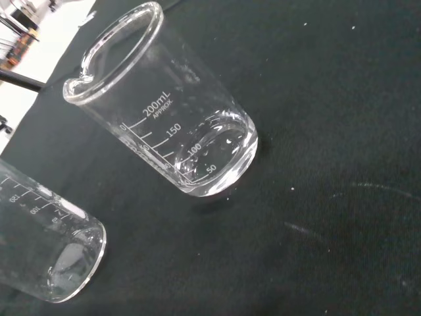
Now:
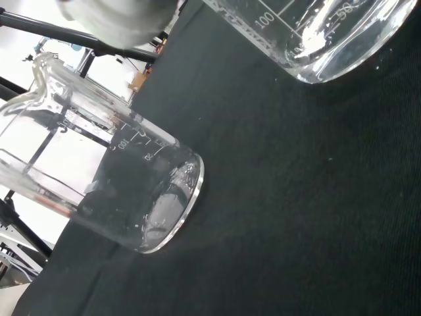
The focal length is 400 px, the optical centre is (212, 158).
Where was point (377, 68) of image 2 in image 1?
[227, 199]
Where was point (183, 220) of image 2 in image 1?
[88, 278]
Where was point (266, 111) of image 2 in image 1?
[157, 200]
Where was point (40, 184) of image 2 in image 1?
out of view
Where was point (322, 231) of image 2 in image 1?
[191, 302]
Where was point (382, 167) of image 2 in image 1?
[225, 268]
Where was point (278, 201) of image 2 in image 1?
[165, 277]
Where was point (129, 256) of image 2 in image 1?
[34, 301]
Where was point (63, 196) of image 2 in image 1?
out of view
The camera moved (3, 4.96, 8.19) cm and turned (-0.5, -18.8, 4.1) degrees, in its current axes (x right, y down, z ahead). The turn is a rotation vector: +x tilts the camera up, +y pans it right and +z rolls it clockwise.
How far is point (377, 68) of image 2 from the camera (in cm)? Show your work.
In image 1: (227, 199)
Lens distortion: small
With the camera's turn undone = (227, 199) rotated by (0.5, 18.8, -4.1) degrees = (368, 192)
Parallax in y = 192 - 68 = 124 px
Pixels from centre = 192 - 158 = 34 px
Depth = (focal length × move down - pixels from centre × move ahead) / parallax = (400 × 4.96 - 34 × 8.19) / 124 = (1984 - 278.46) / 124 = 1705.54 / 124 = 13.8 cm
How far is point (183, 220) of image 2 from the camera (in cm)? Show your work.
In image 1: (88, 278)
Lens distortion: small
With the camera's turn undone = (88, 278) rotated by (0.5, 18.8, -4.1) degrees = (231, 273)
Parallax in y = 273 - 220 = 53 px
Pixels from centre = 273 - 158 = 115 px
Depth = (focal length × move down - pixels from centre × move ahead) / parallax = (400 × 4.96 - 115 × 8.19) / 53 = (1984 - 941.85) / 53 = 1042.15 / 53 = 19.7 cm
